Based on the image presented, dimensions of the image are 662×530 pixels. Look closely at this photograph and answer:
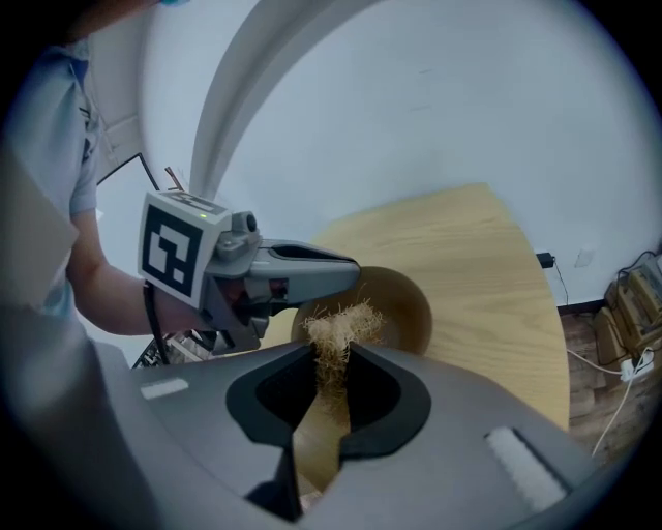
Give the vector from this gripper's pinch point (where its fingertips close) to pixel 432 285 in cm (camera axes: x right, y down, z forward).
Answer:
(12.9, -2.5, 6.3)

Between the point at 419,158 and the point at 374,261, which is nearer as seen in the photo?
the point at 374,261

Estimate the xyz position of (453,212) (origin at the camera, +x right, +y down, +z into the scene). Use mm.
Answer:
(239, -97, 256)

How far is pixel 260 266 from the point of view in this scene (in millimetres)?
116

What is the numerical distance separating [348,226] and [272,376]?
0.470 metres

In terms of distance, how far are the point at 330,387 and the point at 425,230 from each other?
28.2 centimetres

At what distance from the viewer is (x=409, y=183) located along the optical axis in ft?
1.351

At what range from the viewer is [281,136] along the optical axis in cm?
48.8

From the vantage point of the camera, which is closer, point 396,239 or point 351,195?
point 396,239

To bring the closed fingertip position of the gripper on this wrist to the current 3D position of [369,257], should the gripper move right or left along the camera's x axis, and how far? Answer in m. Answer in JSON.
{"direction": "right", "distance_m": 0.078}

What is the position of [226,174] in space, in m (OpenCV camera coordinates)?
(-0.669, -0.553, 0.800)

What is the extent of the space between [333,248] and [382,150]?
322mm

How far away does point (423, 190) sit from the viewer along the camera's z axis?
402 millimetres

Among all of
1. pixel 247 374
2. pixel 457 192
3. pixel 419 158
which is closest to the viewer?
pixel 247 374

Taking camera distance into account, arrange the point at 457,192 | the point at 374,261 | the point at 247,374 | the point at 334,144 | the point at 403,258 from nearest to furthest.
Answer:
the point at 247,374 → the point at 403,258 → the point at 374,261 → the point at 457,192 → the point at 334,144

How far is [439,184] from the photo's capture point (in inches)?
14.43

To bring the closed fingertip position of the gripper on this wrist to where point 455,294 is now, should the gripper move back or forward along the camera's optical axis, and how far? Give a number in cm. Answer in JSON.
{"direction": "forward", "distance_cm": 3.6}

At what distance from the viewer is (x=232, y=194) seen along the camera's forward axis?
912mm

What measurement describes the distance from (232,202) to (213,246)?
1.179 m

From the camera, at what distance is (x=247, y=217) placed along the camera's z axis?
140 mm

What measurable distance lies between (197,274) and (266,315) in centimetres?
7.5

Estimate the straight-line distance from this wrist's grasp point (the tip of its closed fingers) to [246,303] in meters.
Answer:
0.070

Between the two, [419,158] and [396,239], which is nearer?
[396,239]

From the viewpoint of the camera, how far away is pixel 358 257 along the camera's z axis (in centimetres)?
31.2

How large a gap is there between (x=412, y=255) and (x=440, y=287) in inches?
3.18

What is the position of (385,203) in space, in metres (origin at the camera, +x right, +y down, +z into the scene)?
(0.179, -0.198, 0.494)

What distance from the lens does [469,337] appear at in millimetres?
104
